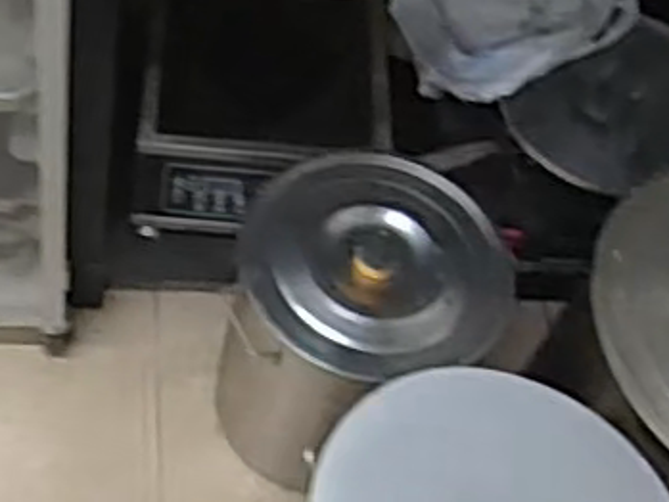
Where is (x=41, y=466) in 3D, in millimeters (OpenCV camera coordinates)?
(-409, 303, 1574)

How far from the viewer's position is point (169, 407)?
164.3 centimetres

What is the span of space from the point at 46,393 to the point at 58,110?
0.587 meters

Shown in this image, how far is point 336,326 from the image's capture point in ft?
4.579

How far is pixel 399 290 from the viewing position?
1.393m

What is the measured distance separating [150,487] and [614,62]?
0.888 meters

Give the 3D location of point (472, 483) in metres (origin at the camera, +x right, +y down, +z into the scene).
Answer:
(0.135, 0.233, 1.195)

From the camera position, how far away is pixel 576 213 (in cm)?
172.4

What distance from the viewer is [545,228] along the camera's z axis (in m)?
1.755

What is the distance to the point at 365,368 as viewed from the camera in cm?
141.8

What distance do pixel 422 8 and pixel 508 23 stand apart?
0.130 meters

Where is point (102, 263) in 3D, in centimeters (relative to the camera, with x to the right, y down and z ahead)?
(-34.0, 1.9, 166.5)

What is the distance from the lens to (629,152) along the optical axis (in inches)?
66.73

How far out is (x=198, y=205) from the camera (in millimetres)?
1625

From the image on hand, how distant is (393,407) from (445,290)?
23.7 centimetres

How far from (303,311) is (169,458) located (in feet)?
1.192

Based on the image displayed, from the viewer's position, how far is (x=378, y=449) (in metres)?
1.191
